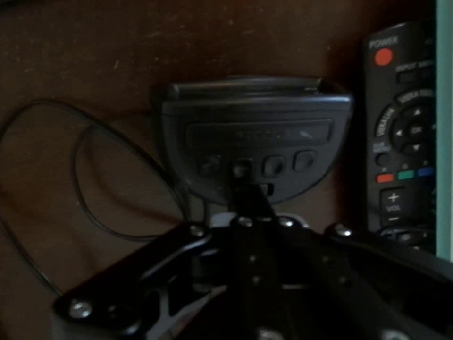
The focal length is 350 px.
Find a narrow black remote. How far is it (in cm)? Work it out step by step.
Position in the image: (400, 46)
Edges: (366, 136), (435, 135)
Span in the image = sqrt((435 - 366)^2 + (136 - 135)^2) = 69 px
Physical span ≈ 3.4 cm
Distance from the camera = focal length * physical span / span in the image = 350 * 3.4 / 69 = 17.2 cm
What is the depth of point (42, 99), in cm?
19.8
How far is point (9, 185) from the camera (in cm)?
21.5
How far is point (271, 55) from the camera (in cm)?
19.2
